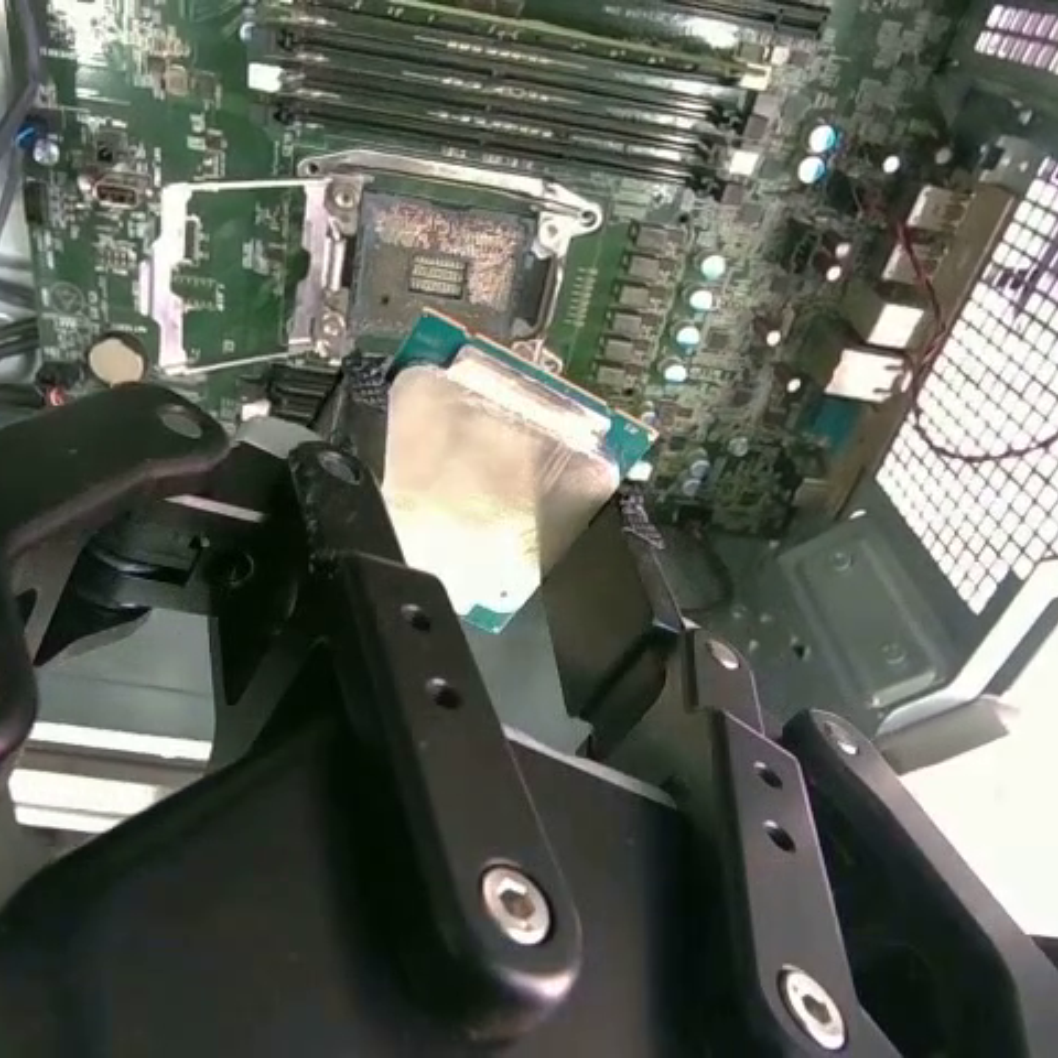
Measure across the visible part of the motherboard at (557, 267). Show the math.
True span ≈ 30.0 cm
Edge pixels: (36, 267), (913, 267)
Span in pixels = 913 − 36 = 877 px
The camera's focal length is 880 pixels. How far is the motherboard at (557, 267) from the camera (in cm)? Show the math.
Depth = focal length × true span / span in pixels = 880 × 30.0 / 877 = 30.1 cm
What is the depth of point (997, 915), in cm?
8.8
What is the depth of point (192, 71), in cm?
27.2
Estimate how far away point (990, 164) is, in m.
0.258
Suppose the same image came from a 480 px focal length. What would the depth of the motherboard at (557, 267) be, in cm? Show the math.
Depth = focal length × true span / span in pixels = 480 × 30.0 / 877 = 16.4 cm
